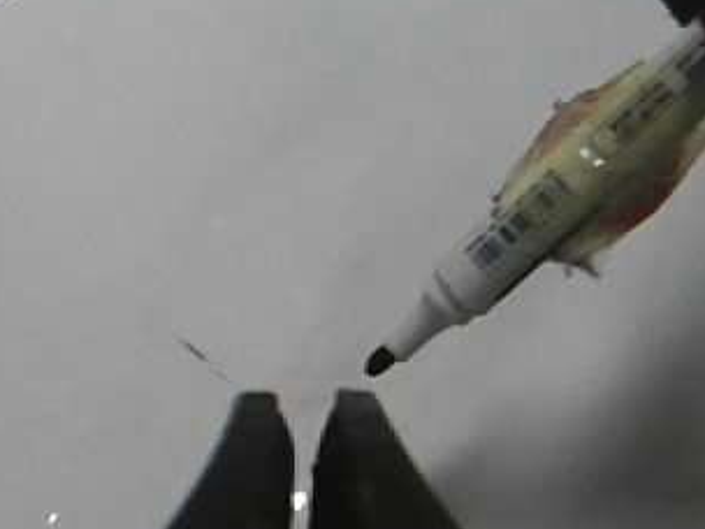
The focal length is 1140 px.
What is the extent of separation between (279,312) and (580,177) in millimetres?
99

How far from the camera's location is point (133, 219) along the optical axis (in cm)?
27.3

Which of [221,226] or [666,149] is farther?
[221,226]

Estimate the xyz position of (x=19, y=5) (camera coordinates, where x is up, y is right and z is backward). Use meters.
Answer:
(0.065, -0.084, -0.281)

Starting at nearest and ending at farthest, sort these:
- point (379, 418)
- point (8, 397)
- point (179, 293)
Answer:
point (379, 418) < point (8, 397) < point (179, 293)

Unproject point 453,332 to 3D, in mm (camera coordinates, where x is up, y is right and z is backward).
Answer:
(-17, 26, -296)

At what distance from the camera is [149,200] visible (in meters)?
0.276

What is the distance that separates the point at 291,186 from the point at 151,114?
0.131 ft

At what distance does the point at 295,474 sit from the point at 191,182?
19.4cm

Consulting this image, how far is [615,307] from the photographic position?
1.044 ft

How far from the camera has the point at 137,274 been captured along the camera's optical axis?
0.269 m

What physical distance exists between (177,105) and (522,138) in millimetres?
101

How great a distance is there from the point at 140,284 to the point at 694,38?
0.136 metres

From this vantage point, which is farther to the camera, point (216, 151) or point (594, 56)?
point (594, 56)

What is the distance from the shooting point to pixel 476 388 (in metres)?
0.293

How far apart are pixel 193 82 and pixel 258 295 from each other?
0.194ft

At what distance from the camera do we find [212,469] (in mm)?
93

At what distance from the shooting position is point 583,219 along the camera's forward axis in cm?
20.6

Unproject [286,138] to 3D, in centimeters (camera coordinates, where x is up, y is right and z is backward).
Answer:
(3.3, -1.7, -29.7)

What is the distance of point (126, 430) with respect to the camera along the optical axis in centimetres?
25.5

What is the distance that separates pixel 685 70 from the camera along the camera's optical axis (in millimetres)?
201

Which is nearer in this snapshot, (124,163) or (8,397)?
(8,397)

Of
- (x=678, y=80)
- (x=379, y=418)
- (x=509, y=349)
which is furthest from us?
(x=509, y=349)
